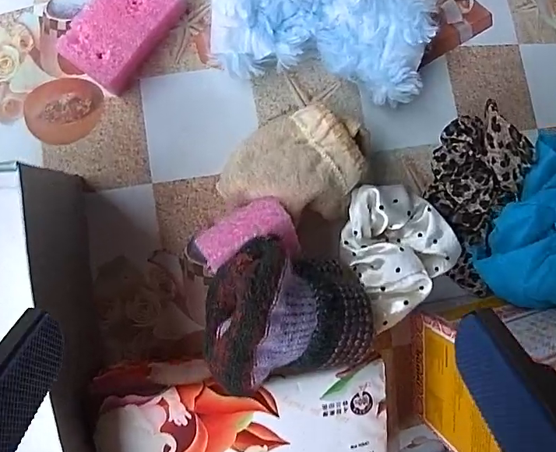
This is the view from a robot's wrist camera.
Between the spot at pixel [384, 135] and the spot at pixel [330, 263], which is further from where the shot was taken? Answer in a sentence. Between the spot at pixel [330, 263] and the spot at pixel [384, 135], the one lying at greater depth is the spot at pixel [384, 135].
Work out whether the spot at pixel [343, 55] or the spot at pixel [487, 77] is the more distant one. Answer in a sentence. Between the spot at pixel [343, 55] and the spot at pixel [487, 77], the greater distance from the camera belongs to the spot at pixel [487, 77].
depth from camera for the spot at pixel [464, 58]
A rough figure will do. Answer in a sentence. From the viewpoint of this photo, the spot at pixel [464, 58] is 292 mm away.
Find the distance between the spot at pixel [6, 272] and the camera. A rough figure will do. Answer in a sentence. The camera is separated from the spot at pixel [6, 272] by 258 mm.
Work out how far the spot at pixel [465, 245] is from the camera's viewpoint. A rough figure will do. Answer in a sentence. From where the picture was taken, the spot at pixel [465, 245] is about 272 mm away.
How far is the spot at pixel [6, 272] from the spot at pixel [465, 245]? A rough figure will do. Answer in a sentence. The spot at pixel [6, 272] and the spot at pixel [465, 245] sit about 278 mm from each other.
